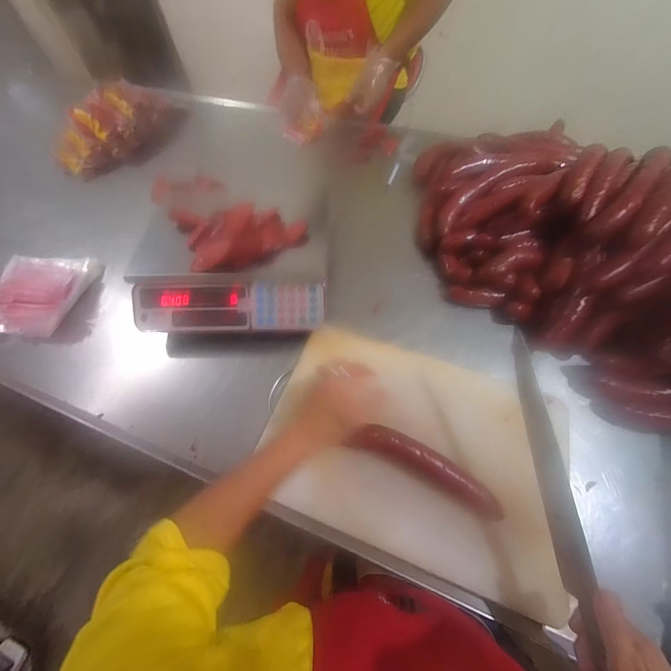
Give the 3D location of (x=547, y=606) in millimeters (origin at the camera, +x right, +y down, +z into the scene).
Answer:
(260, 333, 364)

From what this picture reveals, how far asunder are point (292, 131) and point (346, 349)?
0.816 metres

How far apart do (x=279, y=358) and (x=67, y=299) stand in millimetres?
471

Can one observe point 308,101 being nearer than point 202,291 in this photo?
No

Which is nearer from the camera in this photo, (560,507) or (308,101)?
(560,507)

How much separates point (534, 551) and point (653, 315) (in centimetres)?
40.5

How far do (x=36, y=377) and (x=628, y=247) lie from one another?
1058 mm

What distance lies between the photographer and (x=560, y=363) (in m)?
0.548

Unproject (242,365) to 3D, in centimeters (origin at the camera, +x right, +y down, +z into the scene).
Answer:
(-17.5, 5.6, 55.6)

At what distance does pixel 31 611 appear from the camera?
103.8 cm

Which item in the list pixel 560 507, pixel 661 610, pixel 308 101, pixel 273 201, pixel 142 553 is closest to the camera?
pixel 142 553

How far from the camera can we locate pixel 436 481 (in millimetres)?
409

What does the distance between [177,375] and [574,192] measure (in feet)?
2.543

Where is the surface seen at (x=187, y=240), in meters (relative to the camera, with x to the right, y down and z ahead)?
(-0.280, -0.179, 0.561)

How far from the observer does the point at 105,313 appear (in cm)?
64.3

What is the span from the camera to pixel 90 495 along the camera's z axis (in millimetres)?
1239

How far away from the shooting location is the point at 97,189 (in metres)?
0.907

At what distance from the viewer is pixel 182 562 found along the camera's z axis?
0.271m

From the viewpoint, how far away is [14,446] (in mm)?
1394

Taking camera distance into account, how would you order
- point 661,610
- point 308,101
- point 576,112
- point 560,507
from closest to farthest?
1. point 560,507
2. point 661,610
3. point 308,101
4. point 576,112

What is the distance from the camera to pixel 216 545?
1.056 feet

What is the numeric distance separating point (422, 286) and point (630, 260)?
32.3cm

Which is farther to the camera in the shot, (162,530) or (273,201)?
(273,201)
